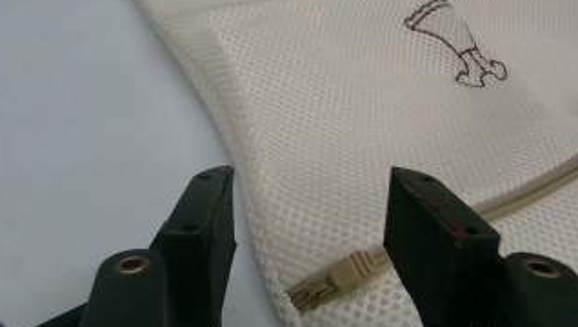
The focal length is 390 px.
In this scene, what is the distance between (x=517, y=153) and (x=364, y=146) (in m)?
0.09

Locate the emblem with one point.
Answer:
(457, 42)

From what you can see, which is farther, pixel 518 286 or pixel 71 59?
pixel 71 59

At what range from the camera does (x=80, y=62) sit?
0.23 metres

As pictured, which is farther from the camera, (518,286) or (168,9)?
(168,9)

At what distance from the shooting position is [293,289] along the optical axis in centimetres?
15.3

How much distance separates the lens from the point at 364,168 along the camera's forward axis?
0.20 metres

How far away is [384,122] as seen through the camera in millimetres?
229

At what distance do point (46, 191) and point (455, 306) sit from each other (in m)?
0.17

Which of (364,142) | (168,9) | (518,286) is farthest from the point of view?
(168,9)

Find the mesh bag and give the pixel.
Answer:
(395, 102)

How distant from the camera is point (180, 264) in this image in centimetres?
7.3

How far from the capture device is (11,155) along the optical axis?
0.18 m

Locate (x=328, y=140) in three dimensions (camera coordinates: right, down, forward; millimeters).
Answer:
(20, -12, 209)

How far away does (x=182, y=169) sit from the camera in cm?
18.8

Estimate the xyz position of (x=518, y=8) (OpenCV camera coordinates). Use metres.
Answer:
(0.185, -0.125, 0.328)

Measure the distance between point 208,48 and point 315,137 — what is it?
0.08m

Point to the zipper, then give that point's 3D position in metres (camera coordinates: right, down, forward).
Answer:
[333, 278], at (0.017, 0.046, 0.155)

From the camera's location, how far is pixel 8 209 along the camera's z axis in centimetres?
16.0

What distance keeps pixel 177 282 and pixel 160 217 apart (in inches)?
4.01
